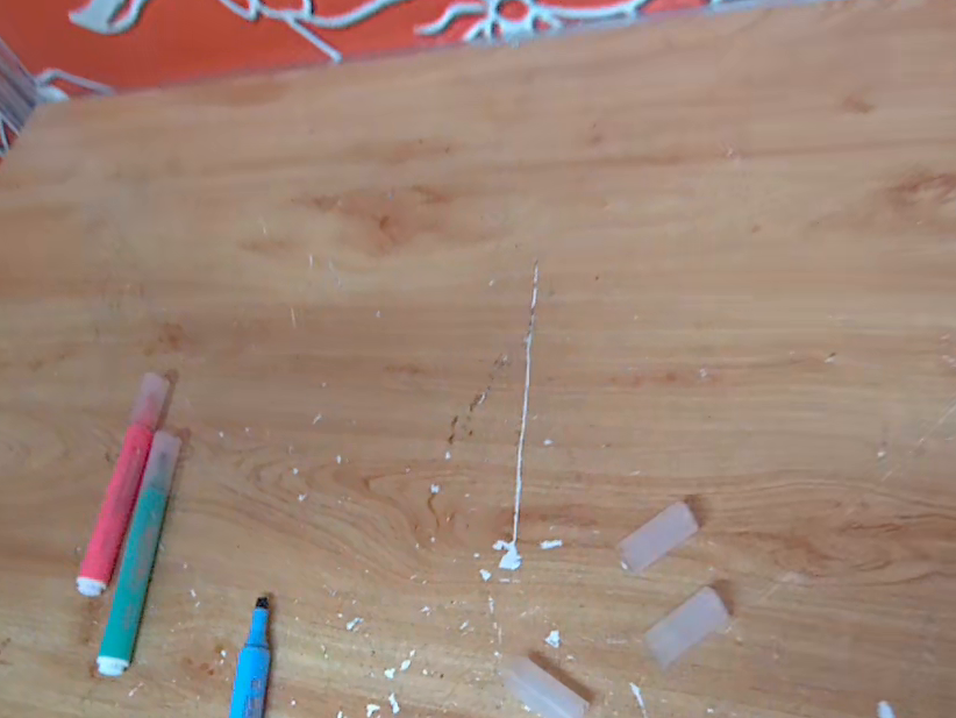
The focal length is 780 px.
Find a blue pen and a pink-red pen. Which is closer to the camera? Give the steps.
Blue pen: pixel (245, 715), depth ≈ 36.7 cm
Pink-red pen: pixel (99, 560), depth ≈ 44.0 cm
Depths: 36.7 < 44.0
Closer to the camera: blue pen
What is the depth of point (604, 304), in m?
0.428
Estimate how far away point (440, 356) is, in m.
0.447
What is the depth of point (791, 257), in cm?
40.5
